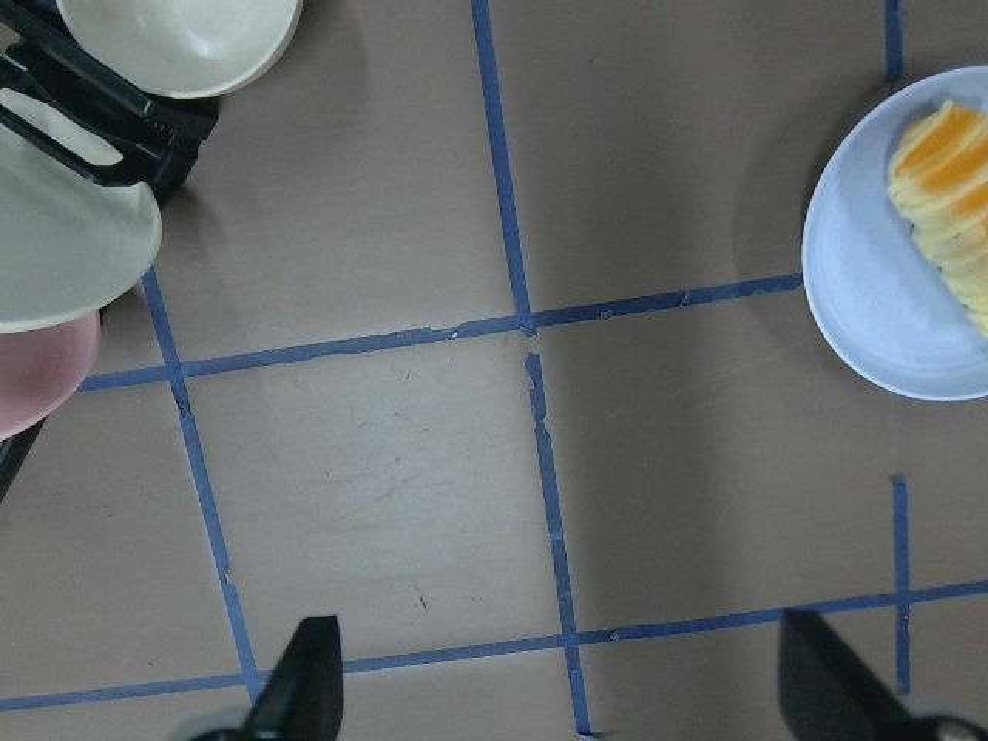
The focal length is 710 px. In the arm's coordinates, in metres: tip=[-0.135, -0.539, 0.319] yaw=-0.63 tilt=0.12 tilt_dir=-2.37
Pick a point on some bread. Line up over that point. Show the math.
Bread: at (937, 165)
Spot straight below the gripper: (526, 350)
Error right in the image ≈ 0.232 m
Error up in the image ≈ 0.115 m
Image right, in the arm's axes = (cos(yaw), sin(yaw)) = (cos(-0.63), sin(-0.63)) = (0.808, -0.589)
Image up, in the arm's axes = (-sin(yaw), cos(yaw)) = (0.589, 0.808)
Move = error right * image right + error up * image up = 0.232 * (0.808, -0.589) + 0.115 * (0.589, 0.808) = (0.255, -0.044) m
Goal = tip + move = (-0.135, -0.539) + (0.255, -0.044) = (0.120, -0.583) m
Distance to move = sqrt(0.255^2 + (-0.044)^2) = 0.259 m
Lined up to begin with (within 0.02 m)? 0.259 >= 0.02, so no
